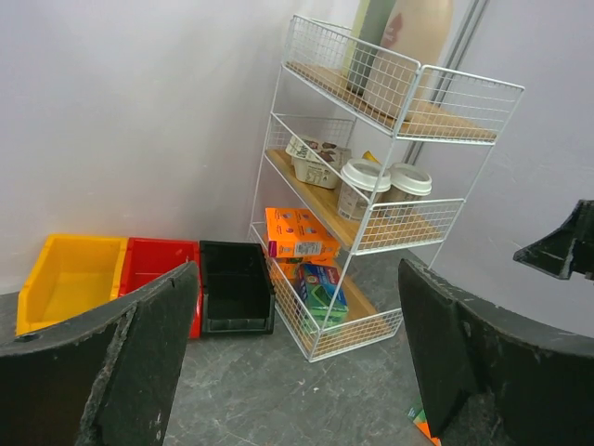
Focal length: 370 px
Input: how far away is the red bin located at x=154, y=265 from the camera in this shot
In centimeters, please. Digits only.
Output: 67.4
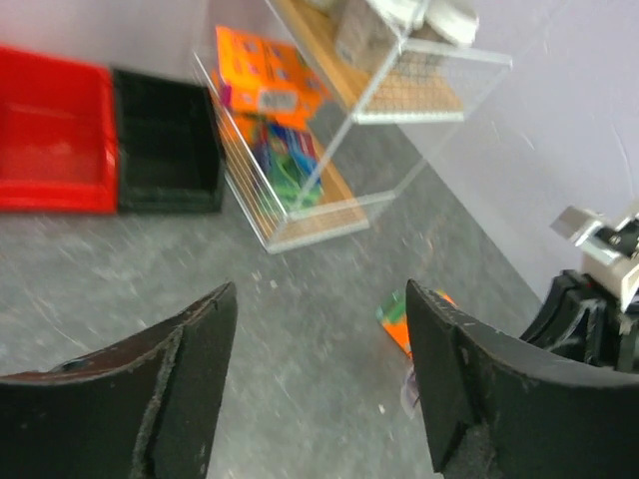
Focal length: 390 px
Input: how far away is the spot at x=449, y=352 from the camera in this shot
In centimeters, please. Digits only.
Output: 9.6
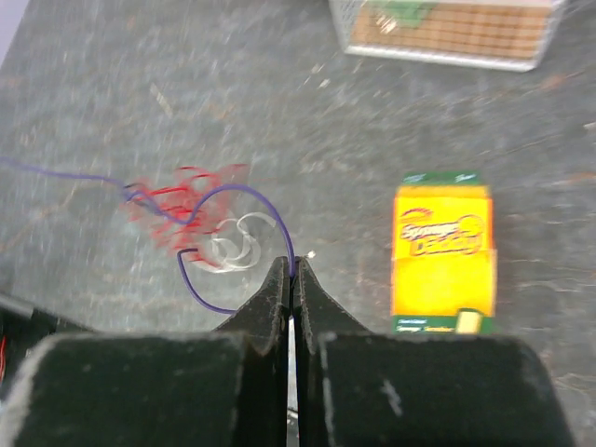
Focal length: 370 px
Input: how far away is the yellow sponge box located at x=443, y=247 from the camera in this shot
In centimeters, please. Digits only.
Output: 28.0
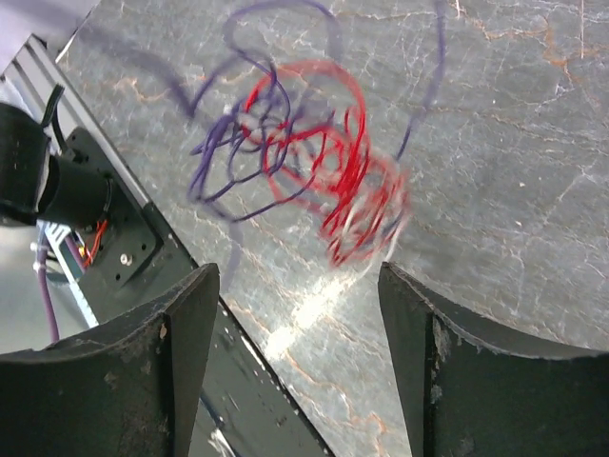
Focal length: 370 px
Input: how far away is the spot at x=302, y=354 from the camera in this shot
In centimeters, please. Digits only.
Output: 27.7
